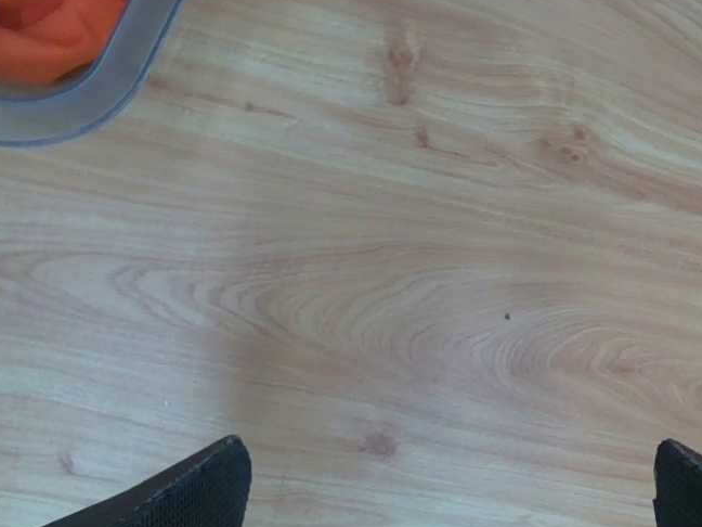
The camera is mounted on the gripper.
<question>Which direction and how far sideways to align the fingertips with the cloth seen at (x=56, y=4)? Report lengths in mm.</question>
<answer>144 to the left</answer>
<question>distance camera the cloth seen at (x=56, y=4)
Report lengths in mm. Leave out the unit.</question>
<answer>251</answer>
